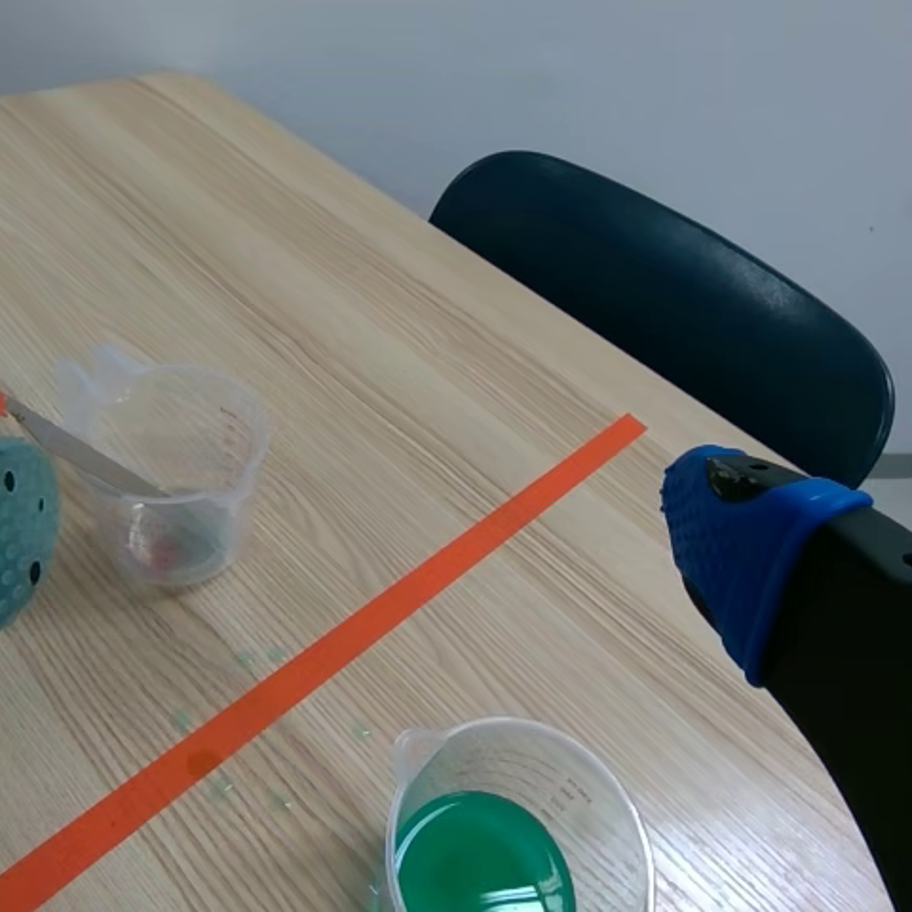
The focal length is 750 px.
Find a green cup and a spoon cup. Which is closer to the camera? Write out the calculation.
Green cup: at (517, 844), depth ≈ 30.6 cm
Spoon cup: at (181, 466), depth ≈ 44.5 cm
Depths: 30.6 < 44.5
Closer to the camera: green cup
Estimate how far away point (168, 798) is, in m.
0.32
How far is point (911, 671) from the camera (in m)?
0.07
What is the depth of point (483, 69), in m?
0.88
